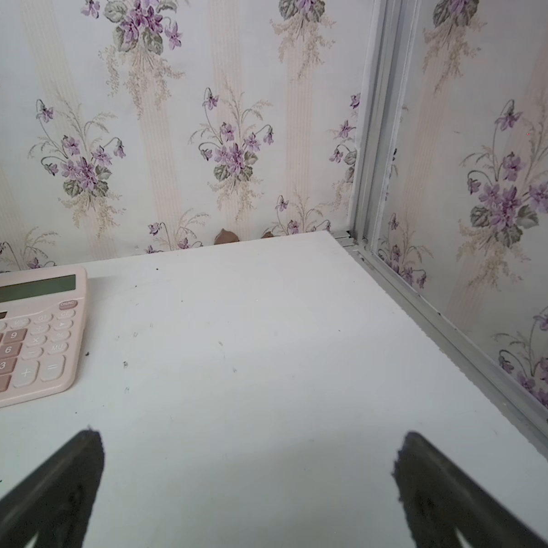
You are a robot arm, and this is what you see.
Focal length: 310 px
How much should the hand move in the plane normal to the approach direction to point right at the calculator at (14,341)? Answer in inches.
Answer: 8.7 inches to the left, 4.0 inches down
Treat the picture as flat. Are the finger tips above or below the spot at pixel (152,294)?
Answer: below
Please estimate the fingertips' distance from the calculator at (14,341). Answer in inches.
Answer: 11.8 inches
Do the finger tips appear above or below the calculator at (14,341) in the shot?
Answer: below
